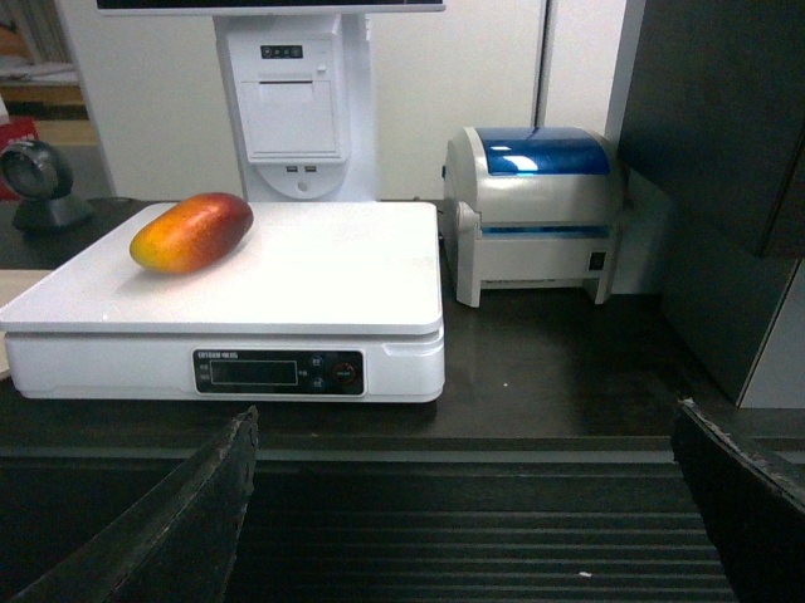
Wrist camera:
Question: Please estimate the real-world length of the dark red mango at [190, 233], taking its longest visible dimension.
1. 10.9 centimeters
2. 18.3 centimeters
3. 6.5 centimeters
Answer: 1

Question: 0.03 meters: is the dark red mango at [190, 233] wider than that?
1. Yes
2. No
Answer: 1

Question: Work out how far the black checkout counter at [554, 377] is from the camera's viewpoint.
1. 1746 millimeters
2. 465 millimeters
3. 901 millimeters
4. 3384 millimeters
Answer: 2

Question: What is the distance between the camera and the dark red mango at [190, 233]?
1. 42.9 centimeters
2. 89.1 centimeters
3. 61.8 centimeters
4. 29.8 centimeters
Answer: 1

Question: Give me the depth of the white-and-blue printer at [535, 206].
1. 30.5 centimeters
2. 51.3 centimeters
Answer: 2

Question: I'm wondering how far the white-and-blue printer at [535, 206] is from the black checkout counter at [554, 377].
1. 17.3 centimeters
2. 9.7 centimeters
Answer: 1

